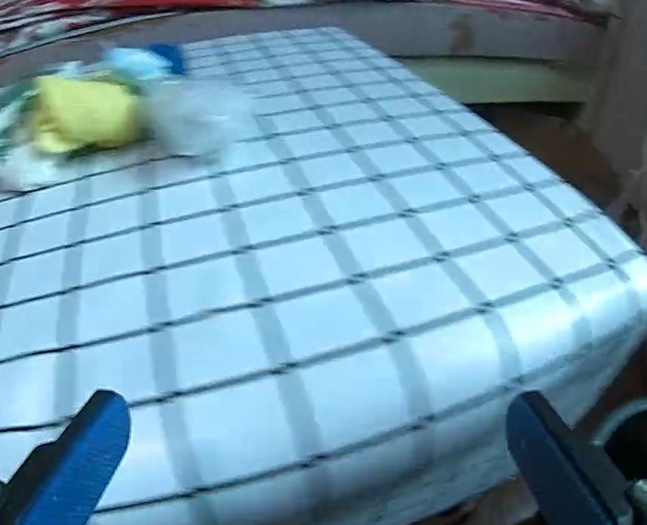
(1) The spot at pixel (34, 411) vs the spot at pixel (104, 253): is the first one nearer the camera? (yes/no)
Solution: yes
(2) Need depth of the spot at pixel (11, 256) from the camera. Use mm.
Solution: About 224 millimetres from the camera.
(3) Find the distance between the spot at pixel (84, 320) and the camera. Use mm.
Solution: About 191 millimetres.
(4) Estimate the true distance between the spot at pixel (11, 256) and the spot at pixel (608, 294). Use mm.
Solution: Just about 328 millimetres.
